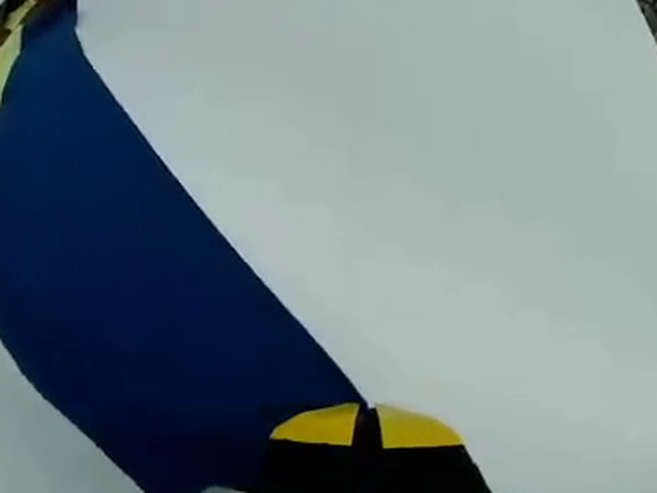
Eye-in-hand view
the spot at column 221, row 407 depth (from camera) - 12.2cm
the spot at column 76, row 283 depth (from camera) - 13.3cm
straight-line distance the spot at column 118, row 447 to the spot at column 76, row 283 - 7.1cm
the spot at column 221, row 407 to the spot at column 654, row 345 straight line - 22.5cm
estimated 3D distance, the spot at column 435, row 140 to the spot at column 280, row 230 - 9.1cm
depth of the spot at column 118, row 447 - 11.2cm
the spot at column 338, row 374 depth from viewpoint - 13.0cm
